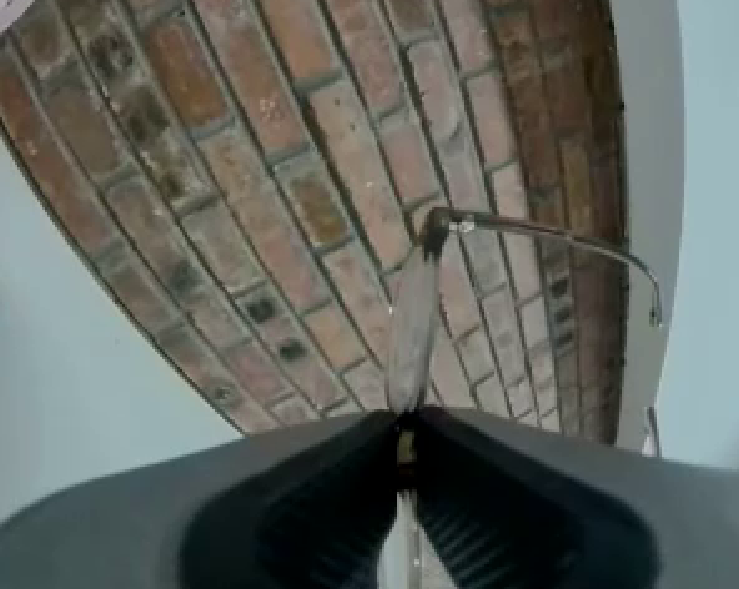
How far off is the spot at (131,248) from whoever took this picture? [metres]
0.382m.
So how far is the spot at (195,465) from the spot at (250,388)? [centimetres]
48.6cm
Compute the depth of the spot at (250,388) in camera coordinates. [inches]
Roughly 20.8in from the viewpoint.
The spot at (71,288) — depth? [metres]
Estimated at 0.349m.
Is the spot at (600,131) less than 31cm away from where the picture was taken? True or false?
false
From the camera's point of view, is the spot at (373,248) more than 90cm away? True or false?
false
